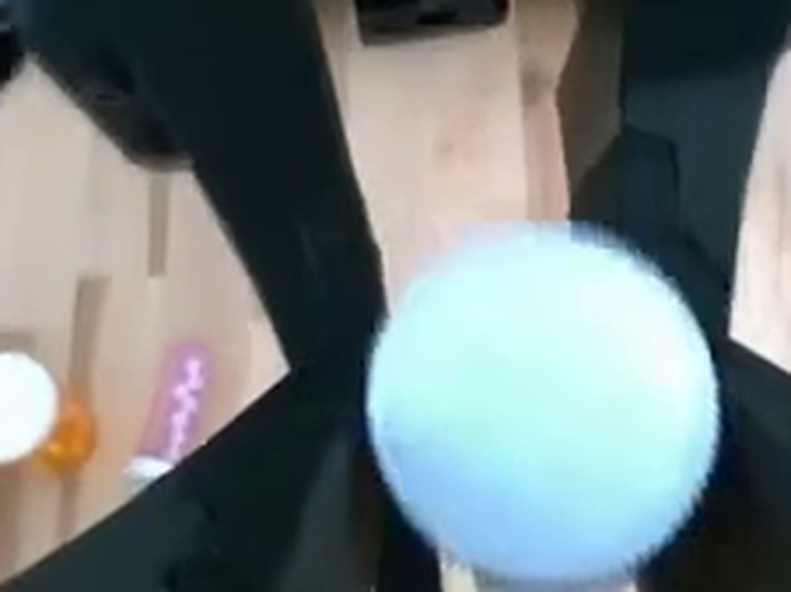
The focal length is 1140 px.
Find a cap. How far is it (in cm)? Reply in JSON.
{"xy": [547, 408], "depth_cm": 8.2}
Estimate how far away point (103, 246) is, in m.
0.559
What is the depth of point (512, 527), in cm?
8.1
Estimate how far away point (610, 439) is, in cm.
8.2
